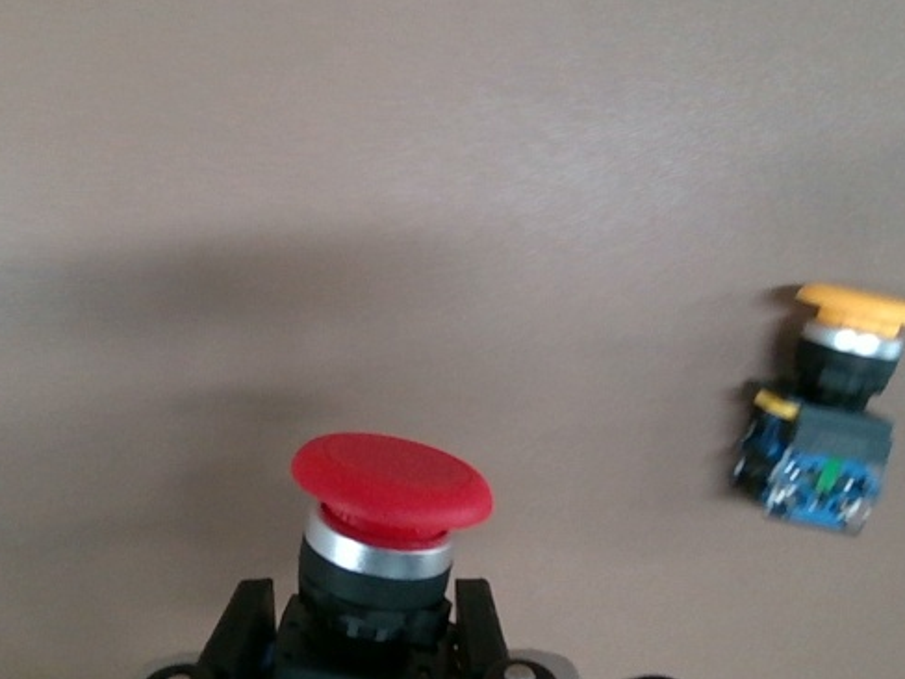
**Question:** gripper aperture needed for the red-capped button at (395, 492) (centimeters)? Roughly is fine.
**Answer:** about 4 centimeters

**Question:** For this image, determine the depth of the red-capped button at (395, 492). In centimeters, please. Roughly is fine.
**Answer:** about 12 centimeters

